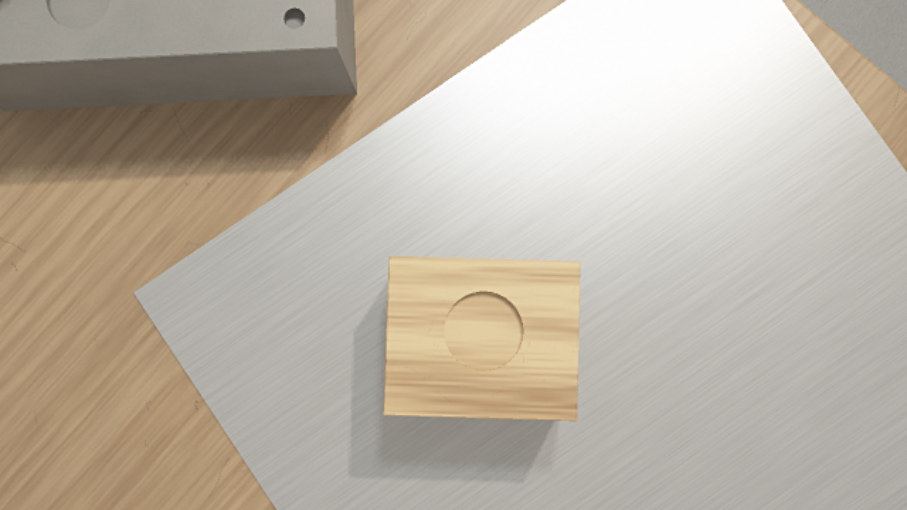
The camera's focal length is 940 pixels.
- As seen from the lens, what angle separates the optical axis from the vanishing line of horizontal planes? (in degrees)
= 86
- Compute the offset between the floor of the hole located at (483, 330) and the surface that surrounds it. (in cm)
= 0.3
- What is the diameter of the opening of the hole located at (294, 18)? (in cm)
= 0.8
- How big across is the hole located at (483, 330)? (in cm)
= 3.2
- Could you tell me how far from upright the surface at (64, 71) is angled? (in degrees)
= 0
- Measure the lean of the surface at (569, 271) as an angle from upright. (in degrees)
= 90
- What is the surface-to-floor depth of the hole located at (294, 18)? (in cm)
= 0.6
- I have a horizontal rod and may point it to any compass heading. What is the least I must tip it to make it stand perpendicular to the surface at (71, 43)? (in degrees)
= 90
